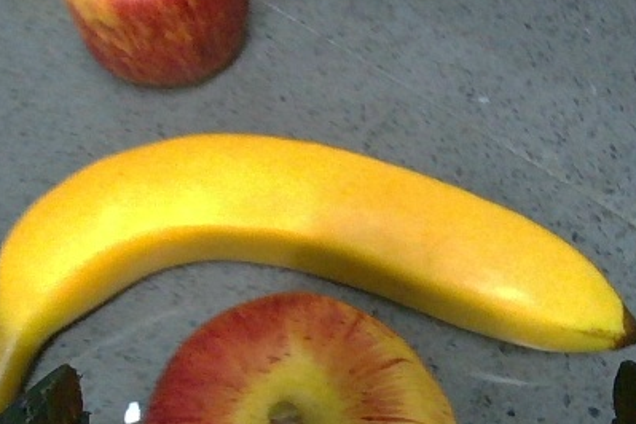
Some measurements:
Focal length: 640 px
fingertip plane to the banana near (357, 220) (centimeters): 8.0
the banana near (357, 220) left/right of gripper: right
